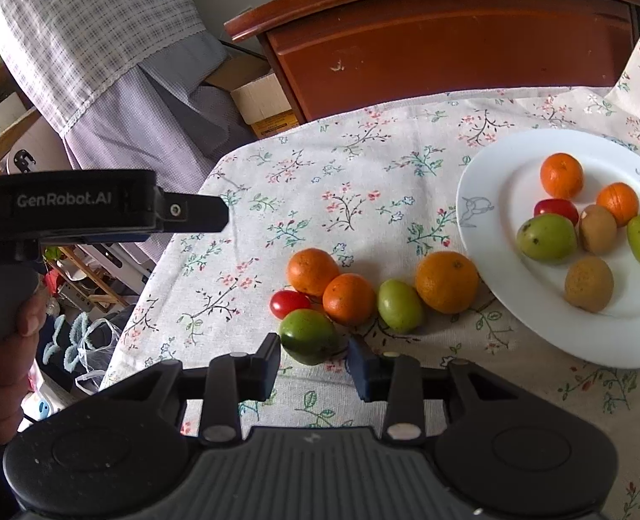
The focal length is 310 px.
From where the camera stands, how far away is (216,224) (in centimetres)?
15.5

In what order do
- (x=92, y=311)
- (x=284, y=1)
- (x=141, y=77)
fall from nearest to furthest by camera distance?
(x=284, y=1), (x=141, y=77), (x=92, y=311)

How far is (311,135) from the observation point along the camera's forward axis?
34.7 centimetres

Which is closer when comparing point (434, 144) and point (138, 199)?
point (138, 199)

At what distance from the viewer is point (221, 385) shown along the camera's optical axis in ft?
0.25

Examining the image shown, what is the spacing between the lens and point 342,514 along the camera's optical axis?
0.119 feet

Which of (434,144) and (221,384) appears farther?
(434,144)

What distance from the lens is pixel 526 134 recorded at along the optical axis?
0.20 m

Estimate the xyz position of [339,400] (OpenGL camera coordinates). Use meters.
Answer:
(0.010, -0.073, -0.152)

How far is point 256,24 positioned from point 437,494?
1.198 feet

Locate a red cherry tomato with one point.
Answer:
(289, 303)

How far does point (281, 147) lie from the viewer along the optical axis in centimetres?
35.8

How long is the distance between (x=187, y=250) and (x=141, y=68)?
1.172 feet

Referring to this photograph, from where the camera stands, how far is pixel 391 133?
0.29m

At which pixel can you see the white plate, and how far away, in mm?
[497, 254], 158 mm

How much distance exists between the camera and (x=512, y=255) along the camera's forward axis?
0.513 ft

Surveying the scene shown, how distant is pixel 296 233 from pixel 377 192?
0.237 ft

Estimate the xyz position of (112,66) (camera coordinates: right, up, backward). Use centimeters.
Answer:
(-33.4, 32.0, -35.5)

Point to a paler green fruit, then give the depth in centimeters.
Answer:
(400, 306), 15.5 centimeters

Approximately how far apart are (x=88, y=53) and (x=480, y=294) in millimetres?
604

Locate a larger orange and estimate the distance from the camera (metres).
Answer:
[447, 282], 0.146 metres
